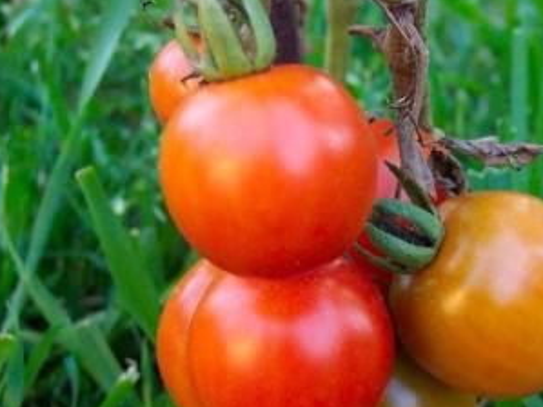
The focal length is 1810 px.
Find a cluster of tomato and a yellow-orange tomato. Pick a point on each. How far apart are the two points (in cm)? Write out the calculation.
Cluster of tomato: at (331, 300), depth ≈ 35.1 cm
Yellow-orange tomato: at (500, 297), depth ≈ 35.1 cm
Offset across the image ≈ 3.3 cm
Depth offset = 35.1 − 35.1 = 0.0 cm
Total distance = √(offset across the image² + depth offset²) = √(3.3² + 0.0²) = 3.3 cm
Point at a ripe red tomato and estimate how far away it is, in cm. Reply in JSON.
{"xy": [269, 171], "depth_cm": 32.4}
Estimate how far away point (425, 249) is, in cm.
35.7
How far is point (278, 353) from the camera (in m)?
0.35
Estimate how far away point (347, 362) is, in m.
0.35
